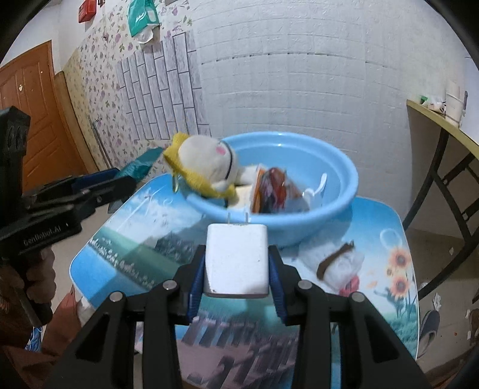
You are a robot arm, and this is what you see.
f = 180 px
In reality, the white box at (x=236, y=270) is 3.6cm wide.
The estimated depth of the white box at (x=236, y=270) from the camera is 9.9cm.
